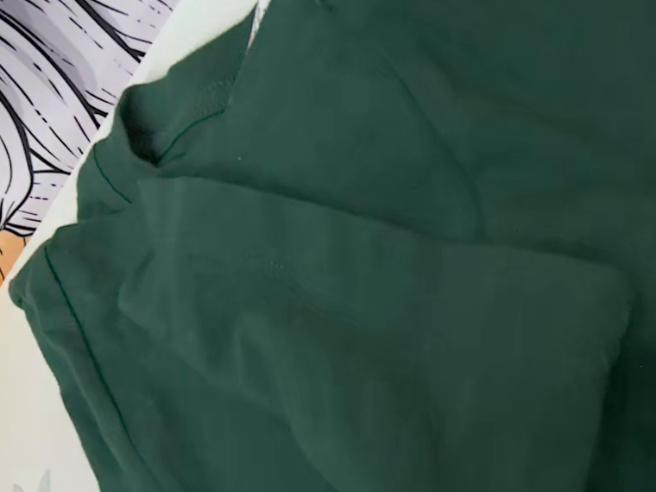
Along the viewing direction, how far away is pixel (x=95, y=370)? Roughly 250 millimeters.
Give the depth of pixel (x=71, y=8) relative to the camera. Roughly 272 millimeters.
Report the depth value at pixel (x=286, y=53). Roughly 206 millimeters.
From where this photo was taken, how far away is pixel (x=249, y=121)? Roughly 216 millimeters.
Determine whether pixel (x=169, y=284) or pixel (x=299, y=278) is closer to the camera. Pixel (x=299, y=278).
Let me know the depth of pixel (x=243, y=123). Roughly 218 millimeters.
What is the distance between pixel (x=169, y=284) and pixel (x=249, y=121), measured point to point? Roughly 64 millimeters.
